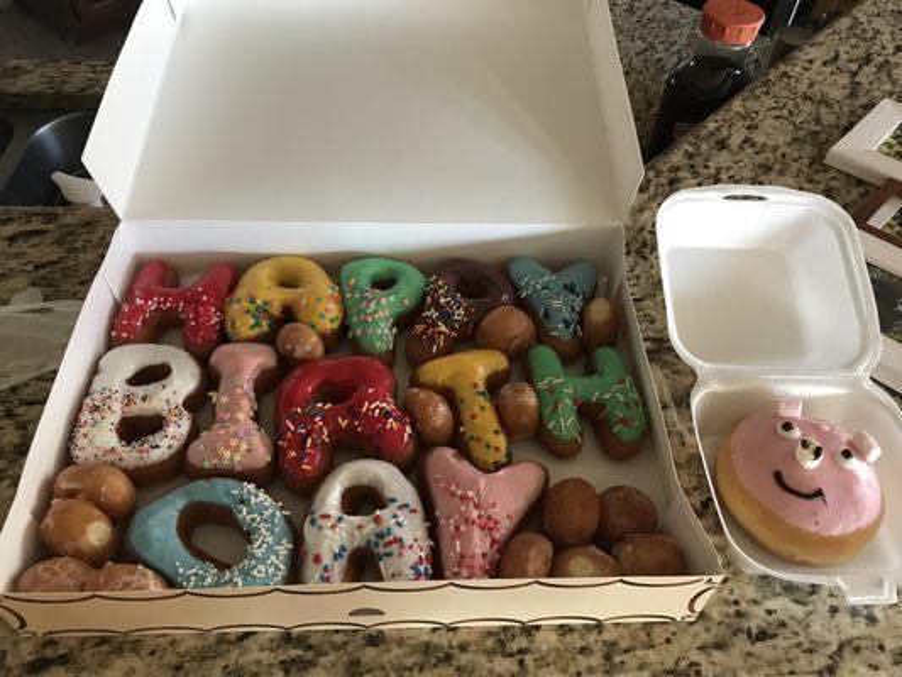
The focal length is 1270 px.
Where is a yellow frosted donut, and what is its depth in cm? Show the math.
Location: (473, 401)
Endpoints: (456, 352), (496, 469)
Span in the image = √((496 - 456)² + (469 - 352)²) = 124 px
True span ≈ 7.6 cm
Distance from the camera = focal length · true span / span in the image = 1270 · 7.6 / 124 = 77.8 cm
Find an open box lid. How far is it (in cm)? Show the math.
Location: (765, 283)
Endpoints: (657, 224), (879, 346)
Span in the image = √((879 - 657)² + (346 - 224)²) = 253 px
True span ≈ 17.3 cm
Distance from the camera = focal length · true span / span in the image = 1270 · 17.3 / 253 = 86.8 cm
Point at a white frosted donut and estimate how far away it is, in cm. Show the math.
Location: (136, 405)
Endpoints: (90, 462), (183, 351)
Span in the image = √((183 - 90)² + (462 - 351)²) = 145 px
True span ≈ 8.8 cm
Distance from the camera = focal length · true span / span in the image = 1270 · 8.8 / 145 = 77.1 cm
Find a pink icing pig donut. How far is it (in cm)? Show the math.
Location: (801, 484)
Endpoints: (730, 435), (874, 535)
Span in the image = √((874 - 730)² + (535 - 435)²) = 175 px
True span ≈ 10.0 cm
Distance from the camera = focal length · true span / span in the image = 1270 · 10.0 / 175 = 72.6 cm
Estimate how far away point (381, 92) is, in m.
0.936
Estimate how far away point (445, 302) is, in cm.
82.8
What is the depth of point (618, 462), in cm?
78.5
